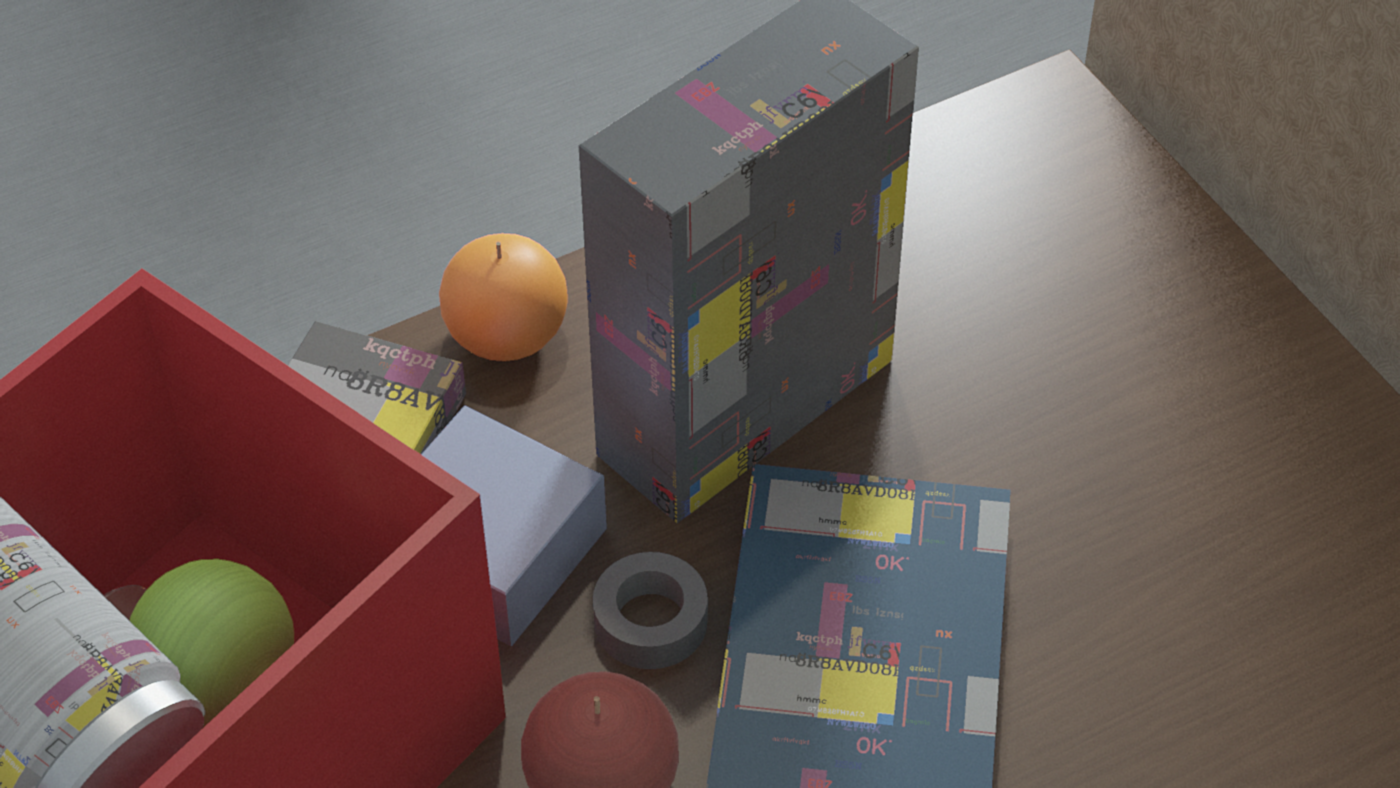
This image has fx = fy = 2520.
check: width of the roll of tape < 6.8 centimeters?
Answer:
Yep
